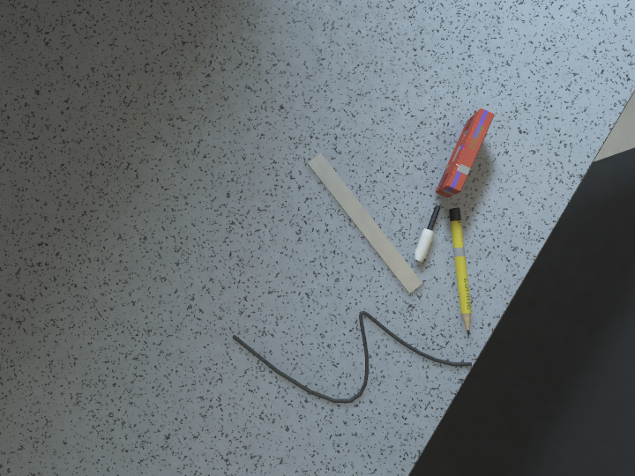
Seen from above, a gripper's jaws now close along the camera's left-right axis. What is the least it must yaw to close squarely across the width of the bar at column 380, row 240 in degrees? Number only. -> 35
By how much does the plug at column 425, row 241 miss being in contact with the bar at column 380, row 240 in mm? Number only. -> 9
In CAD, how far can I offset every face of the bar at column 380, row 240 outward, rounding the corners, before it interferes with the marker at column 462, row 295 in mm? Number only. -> 38
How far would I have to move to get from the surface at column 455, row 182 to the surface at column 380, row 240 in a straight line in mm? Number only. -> 101
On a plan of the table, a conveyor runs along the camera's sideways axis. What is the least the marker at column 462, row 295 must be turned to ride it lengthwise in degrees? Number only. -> 84
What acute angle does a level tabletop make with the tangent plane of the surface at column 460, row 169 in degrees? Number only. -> 1
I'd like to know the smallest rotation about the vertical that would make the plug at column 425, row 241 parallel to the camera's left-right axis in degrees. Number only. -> 69
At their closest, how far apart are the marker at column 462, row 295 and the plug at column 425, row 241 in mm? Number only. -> 10
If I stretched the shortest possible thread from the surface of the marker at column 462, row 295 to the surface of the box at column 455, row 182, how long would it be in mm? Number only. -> 13
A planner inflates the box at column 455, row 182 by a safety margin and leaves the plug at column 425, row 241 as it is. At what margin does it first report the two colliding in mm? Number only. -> 15
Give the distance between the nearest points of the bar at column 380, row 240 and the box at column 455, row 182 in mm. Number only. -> 77
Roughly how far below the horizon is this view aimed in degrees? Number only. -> 87
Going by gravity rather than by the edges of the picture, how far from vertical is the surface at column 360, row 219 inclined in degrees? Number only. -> 89
